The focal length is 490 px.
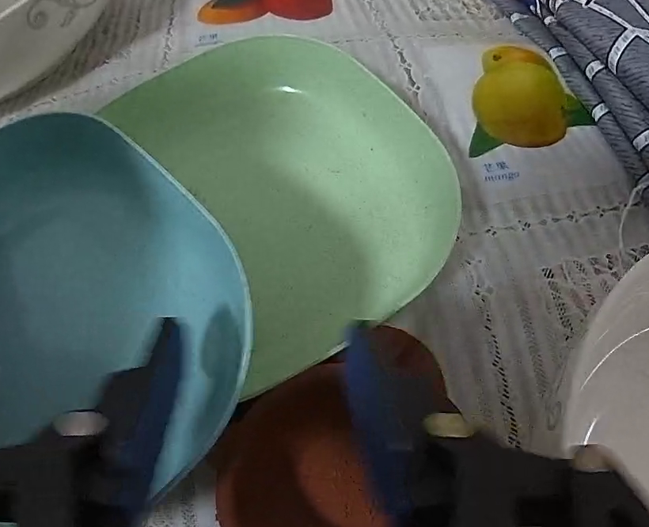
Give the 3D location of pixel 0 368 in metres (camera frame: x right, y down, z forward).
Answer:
(-0.109, 0.040, 0.138)

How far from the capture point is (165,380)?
0.305ft

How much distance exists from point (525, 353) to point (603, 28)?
0.490 feet

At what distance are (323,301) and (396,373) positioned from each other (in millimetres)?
79

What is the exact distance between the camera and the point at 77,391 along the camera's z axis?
138 millimetres

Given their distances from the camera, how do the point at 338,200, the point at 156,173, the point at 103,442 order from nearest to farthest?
the point at 103,442 < the point at 156,173 < the point at 338,200

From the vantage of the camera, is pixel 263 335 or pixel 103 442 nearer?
pixel 103 442

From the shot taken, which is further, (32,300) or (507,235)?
(507,235)

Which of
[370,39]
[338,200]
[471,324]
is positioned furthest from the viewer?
[370,39]

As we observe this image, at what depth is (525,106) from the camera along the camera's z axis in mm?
214

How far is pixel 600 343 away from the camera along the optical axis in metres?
0.106

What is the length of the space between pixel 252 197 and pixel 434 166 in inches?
2.95

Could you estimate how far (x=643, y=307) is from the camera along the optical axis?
0.384 feet

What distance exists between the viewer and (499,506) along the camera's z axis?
0.208ft

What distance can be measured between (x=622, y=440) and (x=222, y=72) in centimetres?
22.3

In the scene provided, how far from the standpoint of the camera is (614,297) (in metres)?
0.109

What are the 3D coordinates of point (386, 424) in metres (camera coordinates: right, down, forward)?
(0.011, 0.029, 0.083)

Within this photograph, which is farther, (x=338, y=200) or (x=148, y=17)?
(x=148, y=17)

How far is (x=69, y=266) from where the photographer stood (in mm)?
147

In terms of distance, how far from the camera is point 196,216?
0.124 m

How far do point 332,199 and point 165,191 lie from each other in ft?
0.268

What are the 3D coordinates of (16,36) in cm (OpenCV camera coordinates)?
(-15.1, -11.1, 18.7)

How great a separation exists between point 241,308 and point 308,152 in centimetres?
11.2
